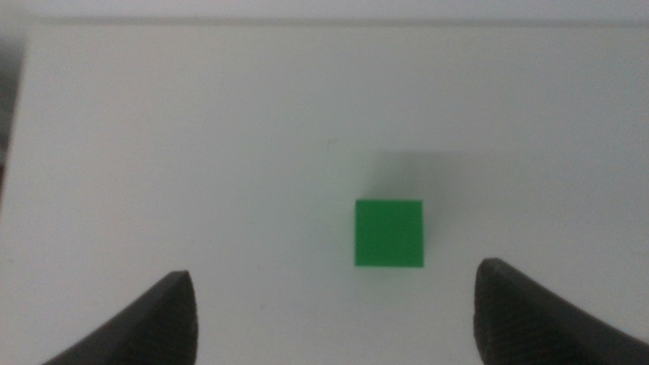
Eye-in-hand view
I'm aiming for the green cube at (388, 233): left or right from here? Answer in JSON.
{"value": "right"}
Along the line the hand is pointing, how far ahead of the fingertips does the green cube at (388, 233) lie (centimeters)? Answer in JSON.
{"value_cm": 19.5}
